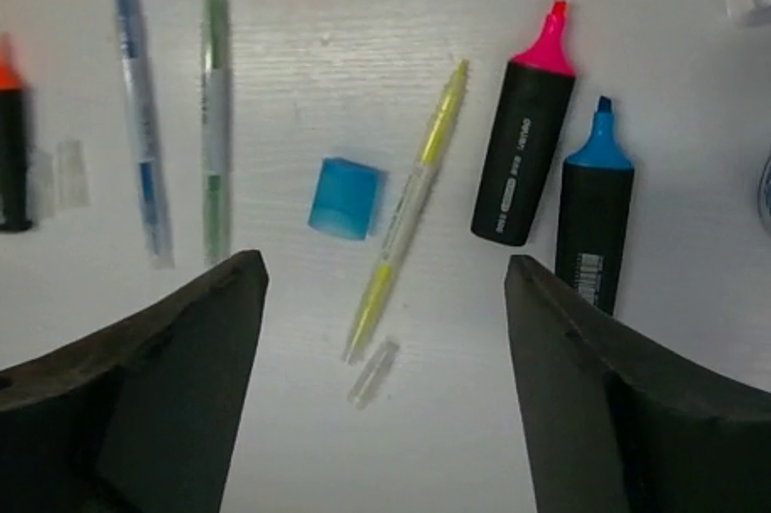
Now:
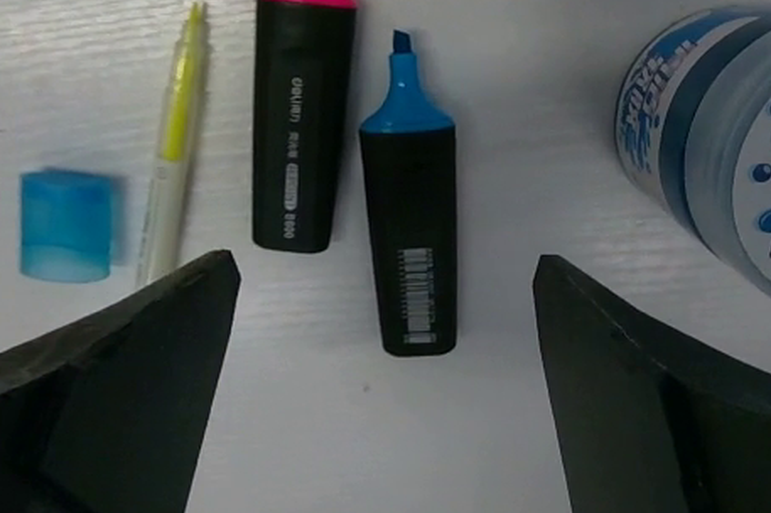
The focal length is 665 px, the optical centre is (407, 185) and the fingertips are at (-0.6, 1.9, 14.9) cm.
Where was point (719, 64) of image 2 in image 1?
out of view
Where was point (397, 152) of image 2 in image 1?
[588, 181]
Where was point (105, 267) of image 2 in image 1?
[363, 233]
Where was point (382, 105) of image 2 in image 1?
[583, 146]
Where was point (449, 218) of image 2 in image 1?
[619, 236]
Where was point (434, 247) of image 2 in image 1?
[605, 256]
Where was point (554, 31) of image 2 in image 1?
[720, 112]
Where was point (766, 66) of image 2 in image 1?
out of view
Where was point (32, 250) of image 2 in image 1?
[319, 211]
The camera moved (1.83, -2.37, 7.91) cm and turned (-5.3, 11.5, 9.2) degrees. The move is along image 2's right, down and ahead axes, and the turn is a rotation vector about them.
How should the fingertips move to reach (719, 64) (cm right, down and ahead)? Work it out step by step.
Match in image 1: out of view, so can't triangulate
Estimated depth ≈ 14.5 cm
Right of the camera = (x − centre x) × depth ÷ focal length = (719 − 407) × 14.5 ÷ 665 = 6.8 cm
Down from the camera = (y − centre y) × depth ÷ focal length = (64 − 185) × 14.5 ÷ 665 = -2.6 cm
From the fingertips = (right, down, depth) − fingertips = (6.8, -2.6, 14.5) − (-0.6, 1.9, 14.9) = (7.4, -4.5, -0.4) cm
Between the fingers? no
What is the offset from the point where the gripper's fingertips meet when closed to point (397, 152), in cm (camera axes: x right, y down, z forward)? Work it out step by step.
Match in image 1: (588, 181)
Lens distortion: small
Corrected for the turn = (588, 181) rotated by (5.3, -11.5, -9.2) degrees = (444, 103)
Disparity in y = 103 − 152 = -49 px
Pixels from centre = 103 − 185 = -82 px
Depth = (focal length × move down − pixels from centre × move ahead) ÷ disparity = (665 × (-2.37) − (-82) × 7.91) ÷ (-49) = (-1576.05 − (-648.62)) ÷ (-49) = -927.43 ÷ (-49) = 18.9 cm
Right of the camera = (x − centre x) × depth ÷ focal length = (397 − 407) × 18.9 ÷ 665 = -0.3 cm
Down from the camera = (y − centre y) × depth ÷ focal length = (152 − 185) × 18.9 ÷ 665 = -0.9 cm
From the fingertips = (right, down, depth) − fingertips = (-0.3, -0.9, 18.9) − (-0.6, 1.9, 14.9) = (0.3, -2.8, 4.0) cm
Between the fingers? no
